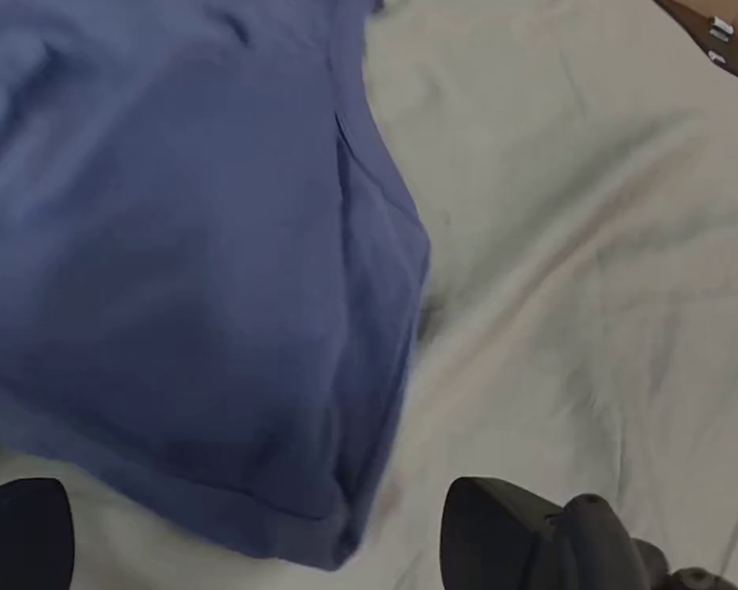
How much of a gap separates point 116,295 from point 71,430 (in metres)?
0.050

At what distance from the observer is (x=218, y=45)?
20.4cm

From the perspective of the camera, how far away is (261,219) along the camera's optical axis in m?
0.165

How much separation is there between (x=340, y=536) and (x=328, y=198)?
12.2 cm

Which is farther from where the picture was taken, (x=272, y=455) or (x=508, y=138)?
(x=508, y=138)

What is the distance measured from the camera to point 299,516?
0.121m

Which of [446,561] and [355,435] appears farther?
[355,435]

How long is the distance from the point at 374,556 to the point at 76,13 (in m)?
0.311

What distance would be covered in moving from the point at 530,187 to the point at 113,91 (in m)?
0.204

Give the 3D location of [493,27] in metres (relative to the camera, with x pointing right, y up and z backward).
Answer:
(0.095, 0.179, -0.272)

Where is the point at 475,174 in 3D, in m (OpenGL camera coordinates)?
(0.050, 0.054, -0.200)

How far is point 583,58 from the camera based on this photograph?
0.923 feet

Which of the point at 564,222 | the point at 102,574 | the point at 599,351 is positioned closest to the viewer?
the point at 102,574

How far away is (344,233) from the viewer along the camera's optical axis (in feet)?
0.561

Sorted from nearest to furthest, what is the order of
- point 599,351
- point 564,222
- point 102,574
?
point 102,574, point 599,351, point 564,222

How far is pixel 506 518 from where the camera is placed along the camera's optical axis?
0.084 metres

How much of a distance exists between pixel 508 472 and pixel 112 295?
0.493 ft

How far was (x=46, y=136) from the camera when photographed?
158 mm

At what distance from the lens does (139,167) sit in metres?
0.164

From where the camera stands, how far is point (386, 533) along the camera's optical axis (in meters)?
0.128

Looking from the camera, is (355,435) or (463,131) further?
(463,131)

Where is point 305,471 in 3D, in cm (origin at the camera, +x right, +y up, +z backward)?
(-1.7, -5.3, -12.7)

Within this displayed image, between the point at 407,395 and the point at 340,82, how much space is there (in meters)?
0.152
